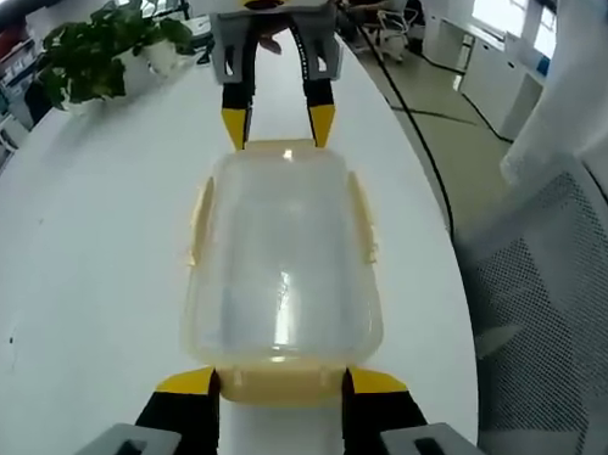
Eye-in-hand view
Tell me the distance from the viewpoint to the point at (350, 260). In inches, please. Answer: About 8.2 inches from the camera.
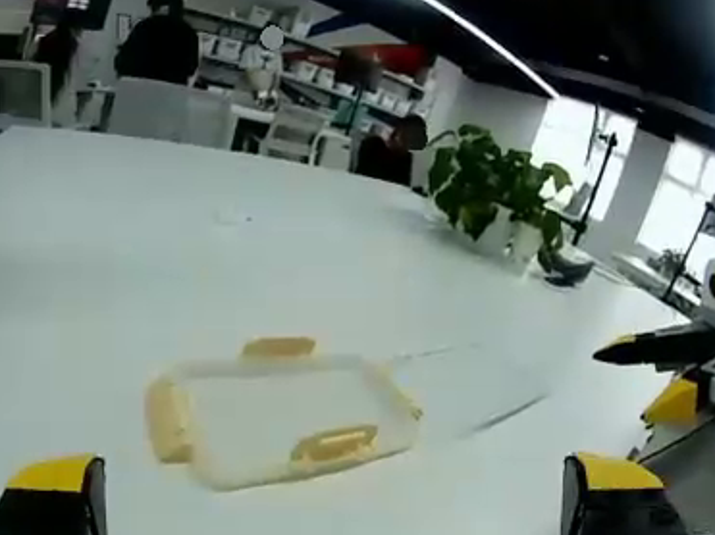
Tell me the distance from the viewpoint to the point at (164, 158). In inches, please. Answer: About 33.1 inches from the camera.
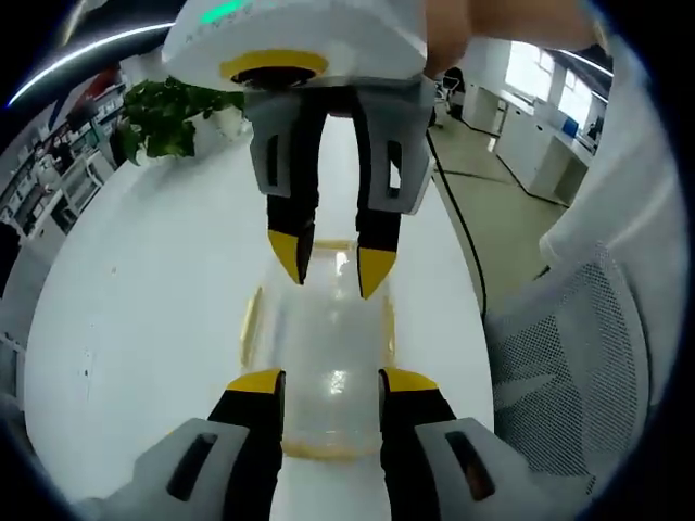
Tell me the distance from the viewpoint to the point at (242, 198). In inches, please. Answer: About 14.6 inches from the camera.
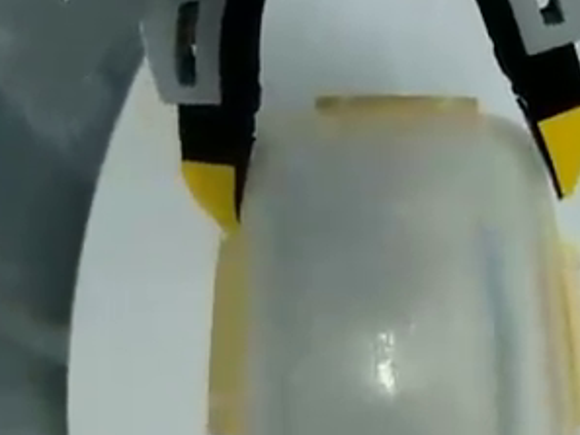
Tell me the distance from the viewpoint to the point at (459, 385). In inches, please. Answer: About 5.1 inches from the camera.
